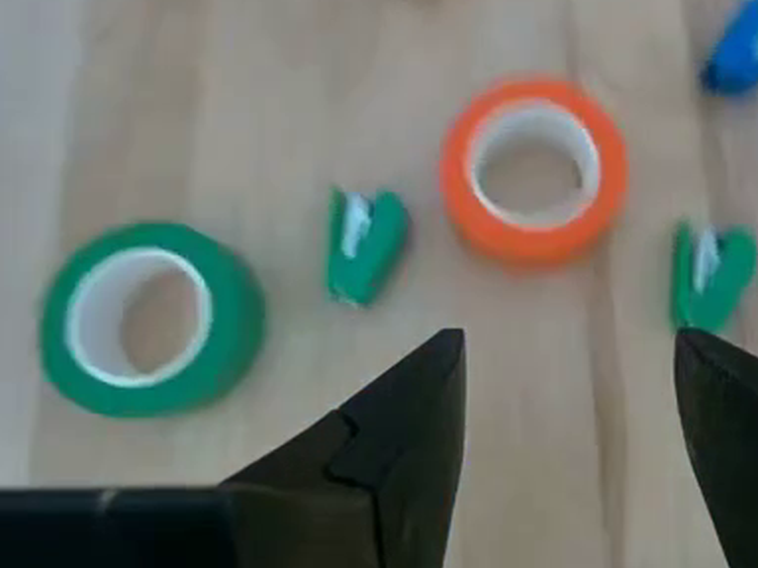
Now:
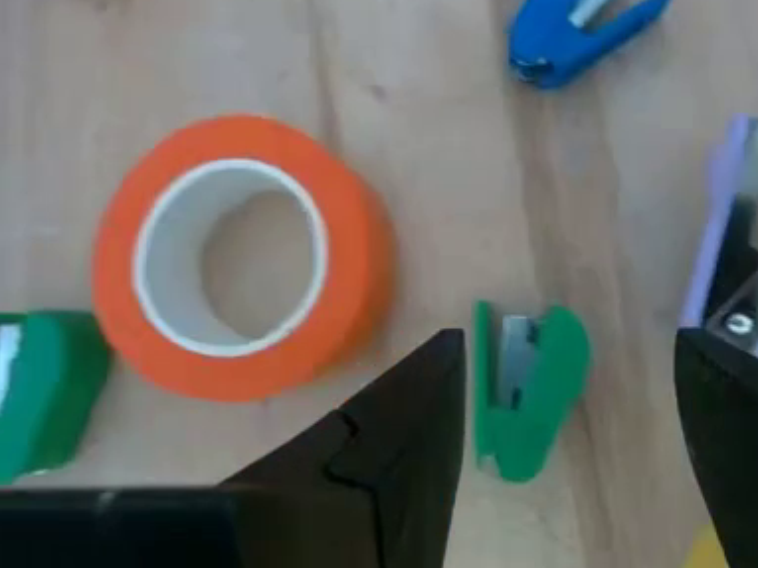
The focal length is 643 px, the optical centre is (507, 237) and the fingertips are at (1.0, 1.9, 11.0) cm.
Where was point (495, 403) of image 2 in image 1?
[692, 288]
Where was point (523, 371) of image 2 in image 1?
[711, 268]
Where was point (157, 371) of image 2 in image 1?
[480, 233]
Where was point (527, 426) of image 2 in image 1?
[712, 304]
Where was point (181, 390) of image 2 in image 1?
[495, 246]
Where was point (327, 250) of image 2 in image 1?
[599, 173]
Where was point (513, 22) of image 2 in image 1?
[714, 50]
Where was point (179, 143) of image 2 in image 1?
[506, 92]
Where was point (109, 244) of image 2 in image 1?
[454, 148]
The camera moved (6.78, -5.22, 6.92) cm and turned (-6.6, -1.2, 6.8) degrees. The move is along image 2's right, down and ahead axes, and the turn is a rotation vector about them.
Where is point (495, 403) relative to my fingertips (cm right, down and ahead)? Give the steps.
In image 1: (692, 288)
Lens distortion: small
Without the rotation = (692, 288) rotated by (6.6, 1.2, -6.8) degrees = (707, 191)
Parallax in x = 707 - 495 = 212 px
Pixels from centre = 707 - 507 = 200 px
Depth = (focal length * move right - pixels from centre * move ahead) / parallax = (643 * 6.78 - 200 * 6.92) / 212 = (4359.54 - 1384) / 212 = 2975.54 / 212 = 14.0 cm
Right of the camera = (x - centre x) * depth / focal length = (495 - 507) * 14.0 / 643 = -0.3 cm
Down from the camera = (y - centre y) * depth / focal length = (403 - 237) * 14.0 / 643 = 3.6 cm
Offset = (right, down, depth) - fingertips = (-0.3, 3.6, 14.0) - (1.0, 1.9, 11.0) = (-1.3, 1.7, 3.0) cm
Would closing now pinch that exact spot? no
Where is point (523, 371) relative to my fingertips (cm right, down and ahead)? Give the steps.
In image 1: (711, 268)
Lens distortion: small
Without the rotation = (711, 268) rotated by (6.6, 1.2, -6.8) degrees = (724, 169)
Parallax in y = 169 - 371 = -202 px
Pixels from centre = 169 - 237 = -68 px
Depth = (focal length * move down - pixels from centre * move ahead) / parallax = (643 * (-5.22) - (-68) * 6.92) / (-202) = (-3356.46 - (-470.56)) / (-202) = -2885.9 / (-202) = 14.3 cm
Right of the camera = (x - centre x) * depth / focal length = (523 - 507) * 14.3 / 643 = 0.4 cm
Down from the camera = (y - centre y) * depth / focal length = (371 - 237) * 14.3 / 643 = 3.0 cm
Offset = (right, down, depth) - fingertips = (0.4, 3.0, 14.3) - (1.0, 1.9, 11.0) = (-0.6, 1.1, 3.3) cm
Would closing now pinch that exact spot? no
